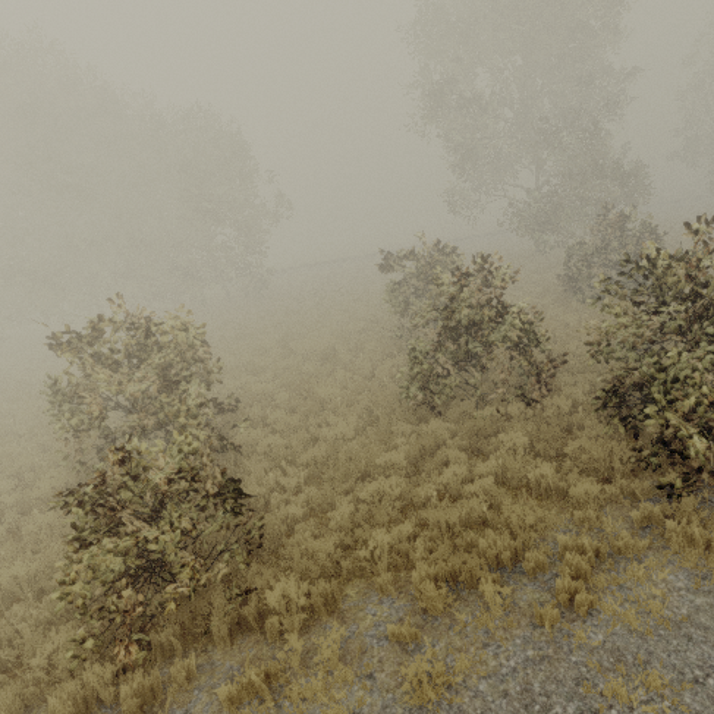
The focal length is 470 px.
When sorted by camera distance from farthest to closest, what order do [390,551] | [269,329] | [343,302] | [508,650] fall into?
[343,302] > [269,329] > [390,551] > [508,650]

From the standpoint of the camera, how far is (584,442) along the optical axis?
7692 millimetres

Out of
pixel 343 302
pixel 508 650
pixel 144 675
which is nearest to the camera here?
pixel 508 650

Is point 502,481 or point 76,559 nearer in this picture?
point 76,559

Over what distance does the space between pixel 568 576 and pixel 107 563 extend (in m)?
5.33

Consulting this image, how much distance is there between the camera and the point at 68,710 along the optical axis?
5.11 m

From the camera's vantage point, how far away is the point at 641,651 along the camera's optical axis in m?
4.52

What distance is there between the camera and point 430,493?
774 cm

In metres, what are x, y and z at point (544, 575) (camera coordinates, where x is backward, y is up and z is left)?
(-5.70, -2.75, -2.37)

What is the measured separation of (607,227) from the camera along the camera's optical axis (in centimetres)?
1544

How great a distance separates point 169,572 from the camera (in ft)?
21.1

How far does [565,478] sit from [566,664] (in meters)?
3.34

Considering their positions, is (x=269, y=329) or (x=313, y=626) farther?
(x=269, y=329)

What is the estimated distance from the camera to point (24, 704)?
18.3 ft

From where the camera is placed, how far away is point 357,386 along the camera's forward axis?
12.5 metres

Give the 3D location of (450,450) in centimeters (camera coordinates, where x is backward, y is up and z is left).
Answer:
(-840, -171, -173)

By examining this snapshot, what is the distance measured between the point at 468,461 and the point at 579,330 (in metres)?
3.11

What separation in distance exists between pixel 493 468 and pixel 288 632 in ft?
13.6

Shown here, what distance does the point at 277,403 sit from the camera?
13.2 m

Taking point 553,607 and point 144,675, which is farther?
point 144,675

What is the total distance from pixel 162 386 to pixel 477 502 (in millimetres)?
5890
